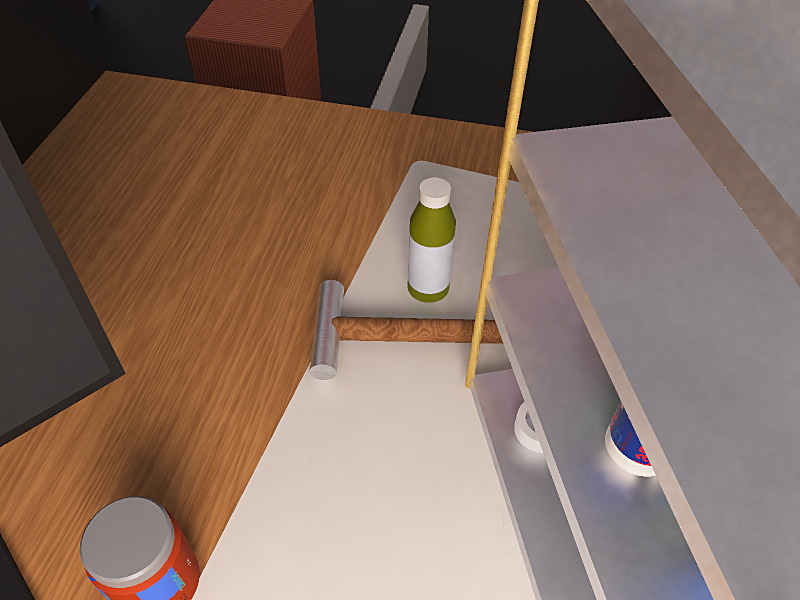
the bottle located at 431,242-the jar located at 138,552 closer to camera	The jar.
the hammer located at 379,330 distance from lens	0.720m.
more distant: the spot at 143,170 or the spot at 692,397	The spot at 143,170.
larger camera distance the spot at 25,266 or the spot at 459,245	The spot at 459,245.
